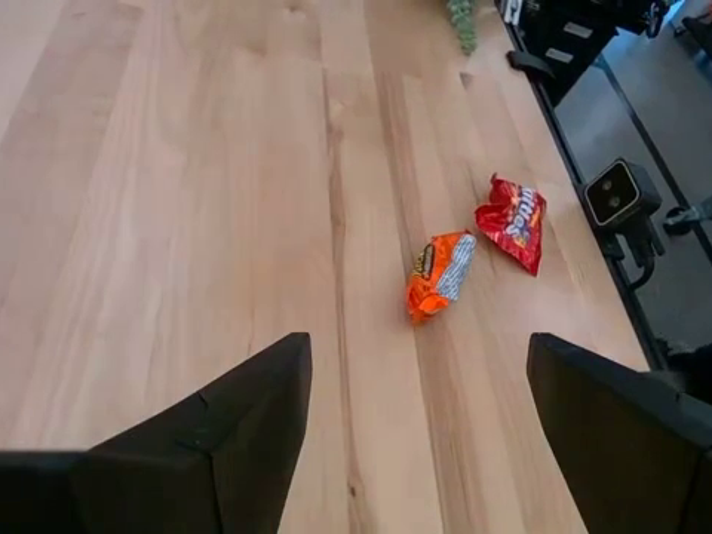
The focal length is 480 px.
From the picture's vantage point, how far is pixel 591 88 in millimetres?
2575

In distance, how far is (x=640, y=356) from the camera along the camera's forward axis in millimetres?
336

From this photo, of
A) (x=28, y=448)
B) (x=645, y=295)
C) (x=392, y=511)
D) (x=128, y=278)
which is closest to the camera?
(x=28, y=448)

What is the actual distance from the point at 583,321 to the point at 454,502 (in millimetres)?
171

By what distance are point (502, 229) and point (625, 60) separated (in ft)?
10.96

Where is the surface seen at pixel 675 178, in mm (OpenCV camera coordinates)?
(1585, -438, 2289)

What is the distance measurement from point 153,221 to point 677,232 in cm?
224.2

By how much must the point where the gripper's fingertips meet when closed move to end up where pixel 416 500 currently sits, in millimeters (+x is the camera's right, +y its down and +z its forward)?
(14, 94, 123)

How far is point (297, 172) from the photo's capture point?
329mm

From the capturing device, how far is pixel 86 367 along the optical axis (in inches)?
8.72

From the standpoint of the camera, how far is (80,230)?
25.8 cm

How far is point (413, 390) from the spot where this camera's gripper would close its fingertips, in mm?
164

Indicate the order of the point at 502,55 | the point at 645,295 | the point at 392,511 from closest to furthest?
the point at 392,511, the point at 645,295, the point at 502,55

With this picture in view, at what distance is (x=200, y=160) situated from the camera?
0.31 m

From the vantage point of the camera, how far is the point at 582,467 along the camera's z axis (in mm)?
82

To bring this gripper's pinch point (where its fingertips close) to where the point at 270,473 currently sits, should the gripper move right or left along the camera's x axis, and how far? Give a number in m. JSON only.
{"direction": "left", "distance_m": 0.031}

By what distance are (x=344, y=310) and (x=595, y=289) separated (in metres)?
0.21

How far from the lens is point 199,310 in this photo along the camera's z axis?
0.829 feet

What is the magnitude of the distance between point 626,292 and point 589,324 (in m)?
0.06

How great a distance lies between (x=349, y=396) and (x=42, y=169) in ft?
0.68

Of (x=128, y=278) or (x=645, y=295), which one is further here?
(x=645, y=295)

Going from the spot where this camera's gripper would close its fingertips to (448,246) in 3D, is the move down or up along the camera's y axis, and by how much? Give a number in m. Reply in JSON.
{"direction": "up", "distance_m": 0.033}

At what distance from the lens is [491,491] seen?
24.6cm

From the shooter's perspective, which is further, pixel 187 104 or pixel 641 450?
pixel 187 104

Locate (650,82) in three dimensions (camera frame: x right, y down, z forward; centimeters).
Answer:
(184.0, -115.4, 289.7)

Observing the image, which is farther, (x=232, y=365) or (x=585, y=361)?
(x=232, y=365)

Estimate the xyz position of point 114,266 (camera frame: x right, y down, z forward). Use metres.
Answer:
(-0.123, 0.000, 0.252)
